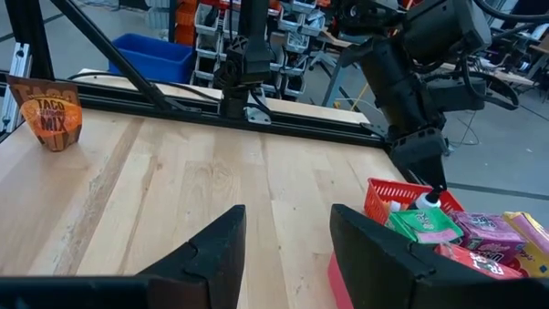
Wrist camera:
the taco mix packet located at <47, 98> forward separation from the gripper tips along the approach axis: 318 millimeters
lateral move to align with the taco mix packet located at <47, 98>: 304 millimeters to the left
